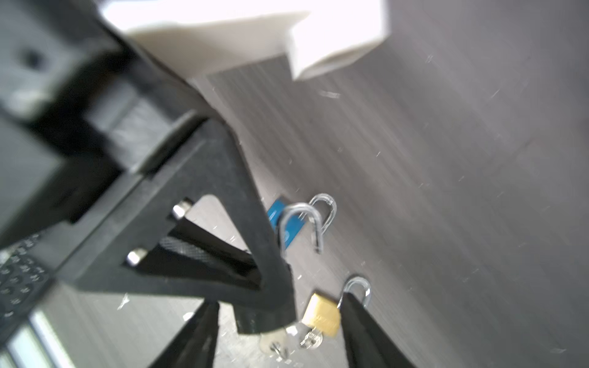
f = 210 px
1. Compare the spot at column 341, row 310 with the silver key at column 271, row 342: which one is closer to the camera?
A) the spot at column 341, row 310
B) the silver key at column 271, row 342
A
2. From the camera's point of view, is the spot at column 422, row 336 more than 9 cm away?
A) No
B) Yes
B
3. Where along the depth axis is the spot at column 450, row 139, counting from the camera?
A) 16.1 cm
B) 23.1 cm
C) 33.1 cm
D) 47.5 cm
B
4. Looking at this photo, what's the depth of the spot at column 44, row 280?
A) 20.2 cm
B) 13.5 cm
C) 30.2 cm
A
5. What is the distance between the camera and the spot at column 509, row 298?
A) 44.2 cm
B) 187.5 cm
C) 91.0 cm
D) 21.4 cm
D
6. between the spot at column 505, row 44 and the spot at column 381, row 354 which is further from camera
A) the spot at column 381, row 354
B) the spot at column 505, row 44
B
